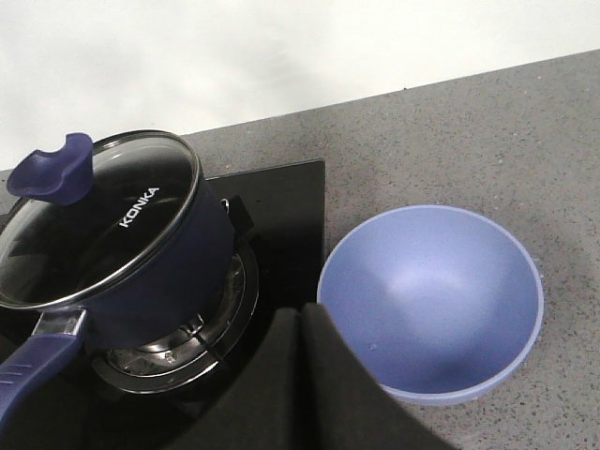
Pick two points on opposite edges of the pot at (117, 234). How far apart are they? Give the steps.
Real span: about 15.5 cm
Edge pixels: (30, 156), (127, 347)
Apparent span = sqrt((127 - 30)^2 + (347 - 156)^2) = 214 px
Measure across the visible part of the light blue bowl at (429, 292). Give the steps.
Real span: about 15.0 cm
Edge pixels: (372, 218), (504, 380)
Apparent span = sqrt((504 - 372)^2 + (380 - 218)^2) = 209 px
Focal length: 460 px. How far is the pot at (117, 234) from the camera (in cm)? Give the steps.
Distance from the camera = focal length * real span / apparent span = 460 * 15.5 / 214 = 33.3 cm
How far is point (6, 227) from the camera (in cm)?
35.3
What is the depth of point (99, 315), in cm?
31.1
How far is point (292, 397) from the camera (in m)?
0.08
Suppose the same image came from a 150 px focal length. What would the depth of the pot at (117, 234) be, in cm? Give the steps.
Distance from the camera = focal length * real span / apparent span = 150 * 15.5 / 214 = 10.9 cm
